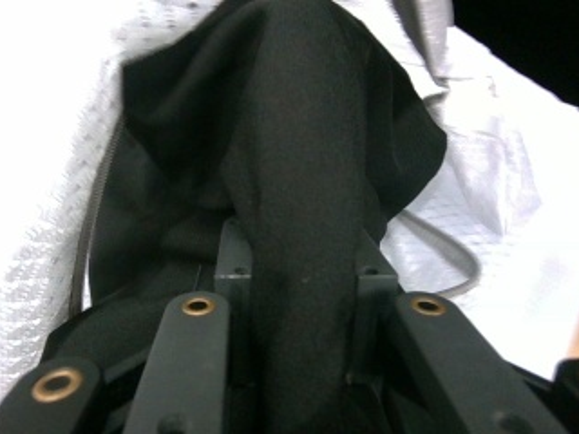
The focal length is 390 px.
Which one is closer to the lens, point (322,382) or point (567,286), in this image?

point (322,382)

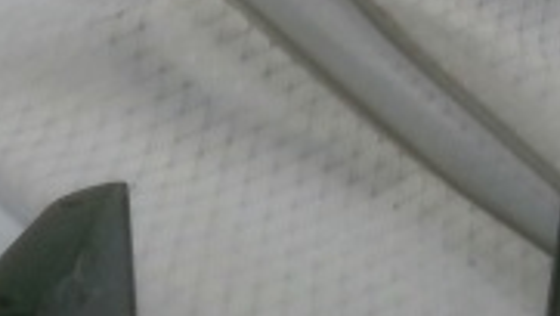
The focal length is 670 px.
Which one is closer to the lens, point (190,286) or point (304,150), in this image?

point (190,286)

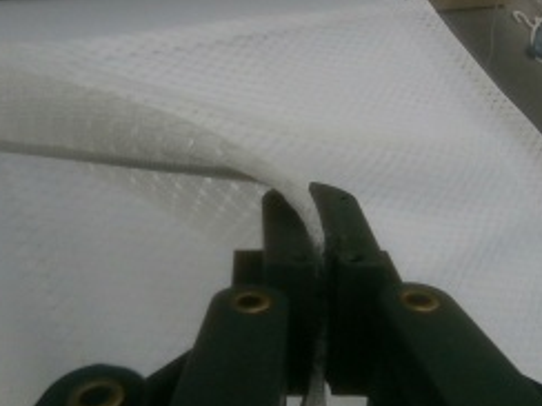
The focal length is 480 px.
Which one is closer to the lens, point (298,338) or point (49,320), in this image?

point (298,338)

